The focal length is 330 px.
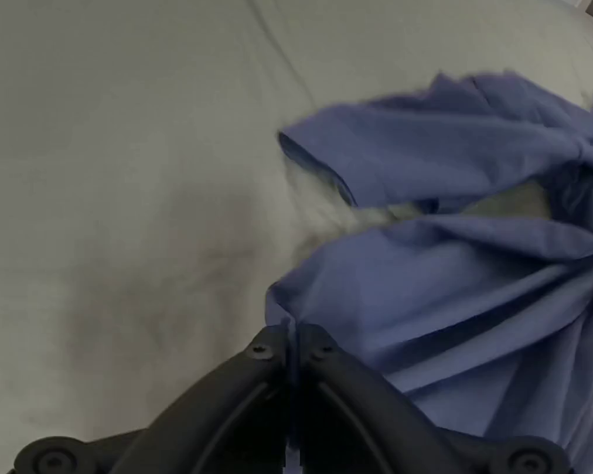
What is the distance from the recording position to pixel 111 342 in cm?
13.2

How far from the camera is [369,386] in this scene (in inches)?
2.90

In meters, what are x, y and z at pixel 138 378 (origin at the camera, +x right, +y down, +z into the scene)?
(-0.068, 0.064, 0.129)

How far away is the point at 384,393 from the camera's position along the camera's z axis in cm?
7.1

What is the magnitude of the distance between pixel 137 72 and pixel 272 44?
0.345 ft

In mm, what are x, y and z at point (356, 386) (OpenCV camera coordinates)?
(14, 36, 74)

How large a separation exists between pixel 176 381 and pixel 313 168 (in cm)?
12.8

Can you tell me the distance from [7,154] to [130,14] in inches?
6.56

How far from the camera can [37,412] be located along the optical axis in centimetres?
11.1

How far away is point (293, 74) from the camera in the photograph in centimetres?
21.5

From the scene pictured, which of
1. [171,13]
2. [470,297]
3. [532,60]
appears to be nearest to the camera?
[470,297]

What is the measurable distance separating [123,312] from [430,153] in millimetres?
182

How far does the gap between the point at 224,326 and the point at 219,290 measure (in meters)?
0.017

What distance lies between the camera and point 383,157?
0.175 metres

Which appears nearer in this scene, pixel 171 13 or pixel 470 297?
pixel 470 297

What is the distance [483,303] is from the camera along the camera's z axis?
0.521ft

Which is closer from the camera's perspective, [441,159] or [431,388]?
[431,388]

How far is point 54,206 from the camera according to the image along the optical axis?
0.489 feet

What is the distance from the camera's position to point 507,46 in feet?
1.033

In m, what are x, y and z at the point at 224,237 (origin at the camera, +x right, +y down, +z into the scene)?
(-0.035, 0.001, 0.160)

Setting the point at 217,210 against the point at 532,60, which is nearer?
the point at 217,210

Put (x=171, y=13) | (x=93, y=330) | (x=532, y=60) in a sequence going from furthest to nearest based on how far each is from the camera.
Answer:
(x=532, y=60) > (x=171, y=13) > (x=93, y=330)

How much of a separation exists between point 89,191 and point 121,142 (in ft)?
0.116
